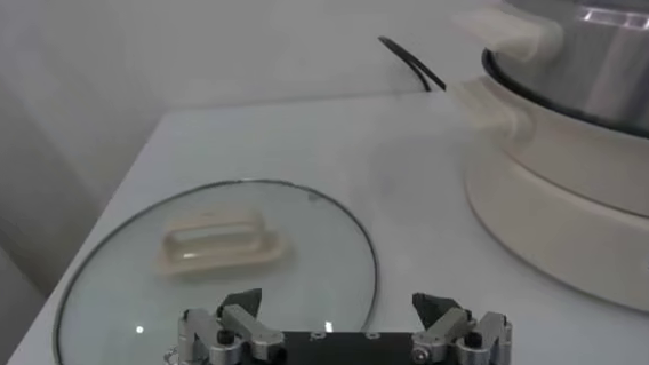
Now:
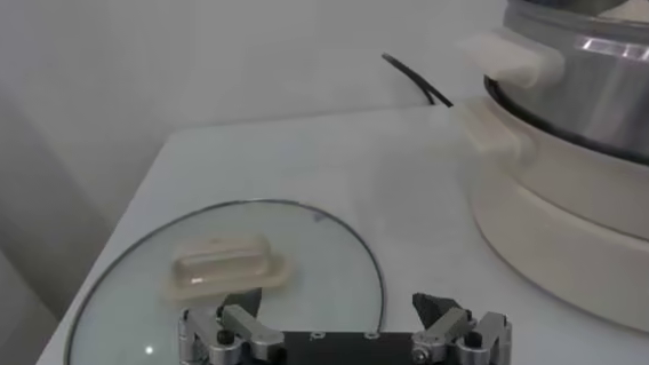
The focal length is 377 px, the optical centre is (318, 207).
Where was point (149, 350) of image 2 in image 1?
[140, 330]
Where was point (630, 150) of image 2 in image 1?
[628, 124]
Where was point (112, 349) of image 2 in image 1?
[102, 324]
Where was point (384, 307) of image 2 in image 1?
[378, 285]
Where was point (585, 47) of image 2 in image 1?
[586, 18]
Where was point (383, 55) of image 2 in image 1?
[379, 37]
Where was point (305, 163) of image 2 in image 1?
[300, 145]
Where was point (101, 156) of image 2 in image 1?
[92, 137]
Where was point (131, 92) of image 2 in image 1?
[124, 71]
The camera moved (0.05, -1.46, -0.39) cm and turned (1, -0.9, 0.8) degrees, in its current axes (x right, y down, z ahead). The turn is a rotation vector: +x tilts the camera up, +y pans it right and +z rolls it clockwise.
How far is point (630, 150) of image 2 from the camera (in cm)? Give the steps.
In image 1: (628, 124)
Lens distortion: small
Without the rotation = (628, 124) rotated by (-1, 0.9, -0.8) degrees = (636, 125)
Parallax in y = 125 - 150 = -25 px
Pixels from centre = 125 - 207 = -82 px
Depth = (focal length × move down - pixels from centre × move ahead) / parallax = (377 × (-1.46) - (-82) × (-0.39)) / (-25) = (-550.42 - 31.98) / (-25) = -582.4 / (-25) = 23.3 cm
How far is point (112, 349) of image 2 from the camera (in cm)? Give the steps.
In image 1: (102, 324)
Lens distortion: small
Without the rotation = (102, 324) rotated by (-1, 0.9, -0.8) degrees = (110, 333)
Parallax in y = 333 - 349 = -16 px
Pixels from centre = 333 - 207 = 126 px
Depth = (focal length × move down - pixels from centre × move ahead) / parallax = (377 × (-1.46) - 126 × (-0.39)) / (-16) = (-550.42 - (-49.14)) / (-16) = -501.28 / (-16) = 31.3 cm
